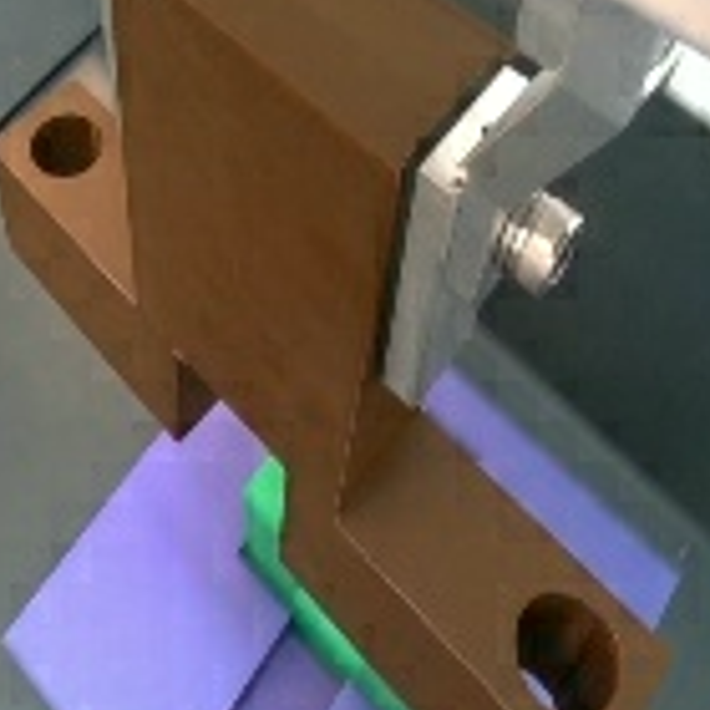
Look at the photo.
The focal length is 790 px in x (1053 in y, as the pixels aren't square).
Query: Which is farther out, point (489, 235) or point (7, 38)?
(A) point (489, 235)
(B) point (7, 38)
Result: B
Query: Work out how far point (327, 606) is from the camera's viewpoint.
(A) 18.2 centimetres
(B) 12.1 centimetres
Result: A
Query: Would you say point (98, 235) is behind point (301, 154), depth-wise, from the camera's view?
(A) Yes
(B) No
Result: A
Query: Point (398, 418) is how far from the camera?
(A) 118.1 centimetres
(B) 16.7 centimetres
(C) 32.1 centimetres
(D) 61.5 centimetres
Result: B
